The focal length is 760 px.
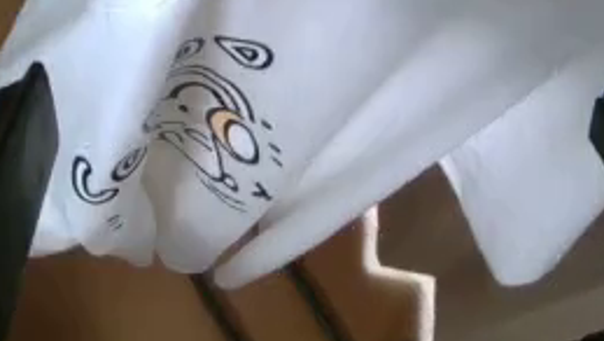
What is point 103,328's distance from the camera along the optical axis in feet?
4.271

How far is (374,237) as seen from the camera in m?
1.505

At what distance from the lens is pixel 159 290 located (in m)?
1.353

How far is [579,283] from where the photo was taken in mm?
1034
